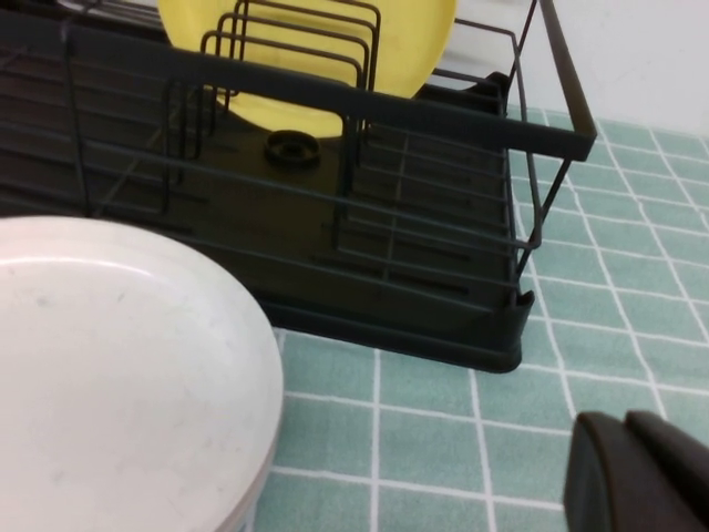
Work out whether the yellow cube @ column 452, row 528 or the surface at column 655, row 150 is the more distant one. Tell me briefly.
I can't see the yellow cube here.

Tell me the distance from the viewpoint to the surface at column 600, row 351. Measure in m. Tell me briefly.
Maybe 0.35 metres.

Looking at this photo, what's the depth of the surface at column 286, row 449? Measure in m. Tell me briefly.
Somewhere near 0.28 metres.

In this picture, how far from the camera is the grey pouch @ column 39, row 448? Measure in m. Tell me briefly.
No grey pouch in view, so I can't say.

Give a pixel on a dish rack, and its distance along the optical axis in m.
column 420, row 310, 0.34 metres

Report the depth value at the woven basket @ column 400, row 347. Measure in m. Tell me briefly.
I'd need a view that shows the woven basket, and this one doesn't.

